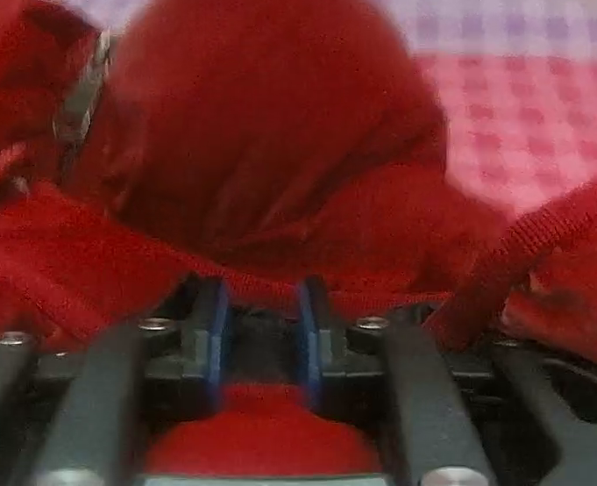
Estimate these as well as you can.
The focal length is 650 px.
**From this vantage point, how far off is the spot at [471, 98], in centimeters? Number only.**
32.3

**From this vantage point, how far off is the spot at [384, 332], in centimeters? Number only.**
9.9

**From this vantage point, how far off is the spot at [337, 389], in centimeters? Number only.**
9.5

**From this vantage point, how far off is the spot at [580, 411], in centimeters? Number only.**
8.1

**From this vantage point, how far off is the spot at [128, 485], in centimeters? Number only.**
6.4

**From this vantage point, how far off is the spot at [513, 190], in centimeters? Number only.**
26.7

